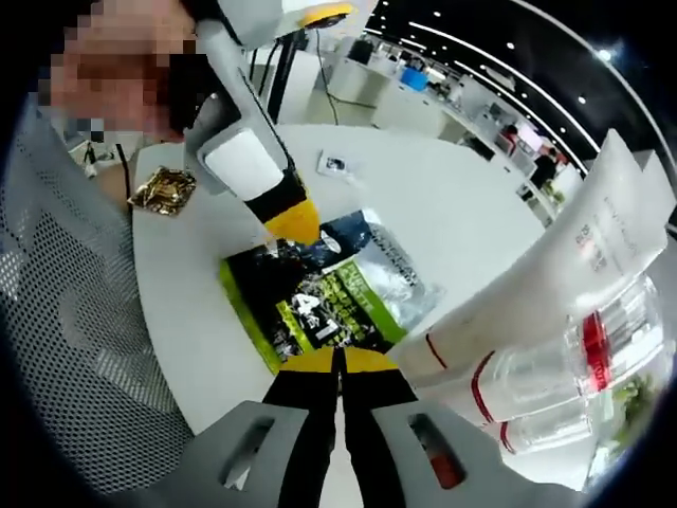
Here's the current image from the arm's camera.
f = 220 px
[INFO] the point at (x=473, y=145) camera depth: 262.3 centimeters
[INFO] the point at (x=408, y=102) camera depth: 211.9 centimeters
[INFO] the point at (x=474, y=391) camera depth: 6.2 centimeters
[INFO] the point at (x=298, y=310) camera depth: 14.4 centimeters
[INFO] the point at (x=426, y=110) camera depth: 202.6 centimeters
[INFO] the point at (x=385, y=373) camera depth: 7.8 centimeters
